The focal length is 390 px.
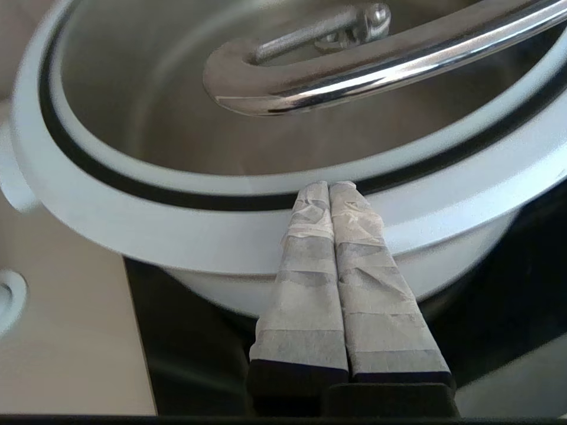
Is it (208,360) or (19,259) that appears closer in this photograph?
(208,360)

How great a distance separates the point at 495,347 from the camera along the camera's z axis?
9.17 inches

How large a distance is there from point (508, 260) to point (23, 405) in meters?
0.351

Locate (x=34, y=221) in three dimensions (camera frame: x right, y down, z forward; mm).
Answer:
(-224, 8, 357)

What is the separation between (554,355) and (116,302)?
0.301m

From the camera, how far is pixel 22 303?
316 millimetres

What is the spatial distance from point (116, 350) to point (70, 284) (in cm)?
7.5

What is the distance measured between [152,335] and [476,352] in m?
0.219

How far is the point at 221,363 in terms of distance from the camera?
26.2 cm

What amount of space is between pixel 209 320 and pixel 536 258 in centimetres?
22.8

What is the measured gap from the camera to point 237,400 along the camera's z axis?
0.820 ft

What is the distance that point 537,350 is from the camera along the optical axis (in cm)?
22.7

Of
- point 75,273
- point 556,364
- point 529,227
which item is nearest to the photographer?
point 556,364

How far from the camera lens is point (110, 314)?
11.67 inches

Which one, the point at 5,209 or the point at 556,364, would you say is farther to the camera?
the point at 5,209

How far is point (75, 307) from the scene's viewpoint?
30.6 cm

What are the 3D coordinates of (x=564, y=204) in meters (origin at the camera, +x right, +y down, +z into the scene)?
(0.199, -0.006, 0.264)

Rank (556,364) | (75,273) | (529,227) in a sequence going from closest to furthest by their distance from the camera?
(556,364) < (529,227) < (75,273)

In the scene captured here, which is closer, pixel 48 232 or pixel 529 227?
pixel 529 227

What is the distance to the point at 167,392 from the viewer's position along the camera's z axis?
10.19 inches

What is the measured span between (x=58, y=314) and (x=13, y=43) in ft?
0.852

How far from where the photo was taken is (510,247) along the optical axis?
0.258m

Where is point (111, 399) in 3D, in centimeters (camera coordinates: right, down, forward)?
(-11.6, 12.8, 26.6)
